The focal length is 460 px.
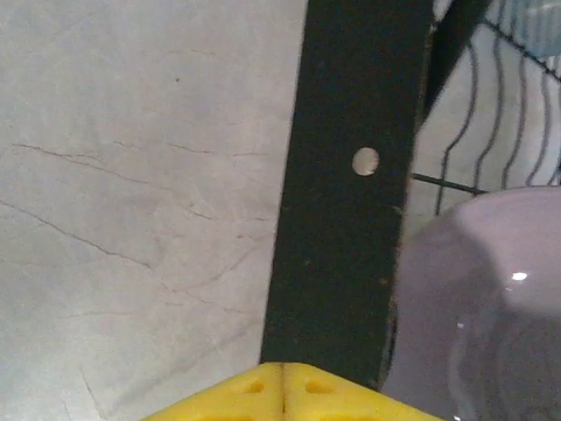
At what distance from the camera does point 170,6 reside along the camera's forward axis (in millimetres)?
151

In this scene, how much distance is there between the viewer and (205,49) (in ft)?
0.530

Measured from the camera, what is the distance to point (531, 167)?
1.006 ft

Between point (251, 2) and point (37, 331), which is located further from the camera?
point (251, 2)

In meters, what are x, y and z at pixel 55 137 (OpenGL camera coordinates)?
(-0.065, 0.021, -0.132)

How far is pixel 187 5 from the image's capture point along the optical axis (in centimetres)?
15.5

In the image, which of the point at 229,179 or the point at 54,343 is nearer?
the point at 54,343

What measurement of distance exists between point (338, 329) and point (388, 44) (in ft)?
0.274

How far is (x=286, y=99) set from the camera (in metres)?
0.188

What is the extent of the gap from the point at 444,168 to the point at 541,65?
0.400ft

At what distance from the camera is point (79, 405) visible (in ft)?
0.470

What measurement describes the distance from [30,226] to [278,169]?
3.71 inches

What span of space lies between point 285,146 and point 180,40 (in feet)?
0.193

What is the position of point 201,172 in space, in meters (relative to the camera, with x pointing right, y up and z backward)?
(-0.028, 0.014, -0.165)

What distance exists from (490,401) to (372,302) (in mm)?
135

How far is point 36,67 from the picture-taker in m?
0.127

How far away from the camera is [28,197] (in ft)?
0.423

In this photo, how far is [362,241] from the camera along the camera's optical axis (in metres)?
0.131

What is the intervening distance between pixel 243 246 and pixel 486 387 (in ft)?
0.459

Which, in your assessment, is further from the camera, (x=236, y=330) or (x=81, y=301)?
(x=236, y=330)

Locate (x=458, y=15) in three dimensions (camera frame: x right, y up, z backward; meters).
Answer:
(0.047, 0.051, -0.120)
